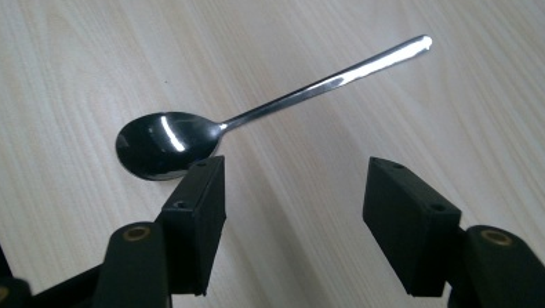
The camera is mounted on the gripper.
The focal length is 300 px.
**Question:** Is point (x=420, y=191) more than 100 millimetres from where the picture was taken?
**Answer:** no

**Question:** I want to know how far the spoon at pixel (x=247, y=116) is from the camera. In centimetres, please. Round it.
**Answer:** 16 centimetres

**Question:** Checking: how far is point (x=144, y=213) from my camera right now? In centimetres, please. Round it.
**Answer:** 15 centimetres

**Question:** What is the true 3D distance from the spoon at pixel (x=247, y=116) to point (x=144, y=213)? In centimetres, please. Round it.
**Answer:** 7 centimetres

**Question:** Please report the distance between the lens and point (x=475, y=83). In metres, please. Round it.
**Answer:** 0.18 metres

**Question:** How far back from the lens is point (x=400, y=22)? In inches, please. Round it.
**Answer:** 7 inches

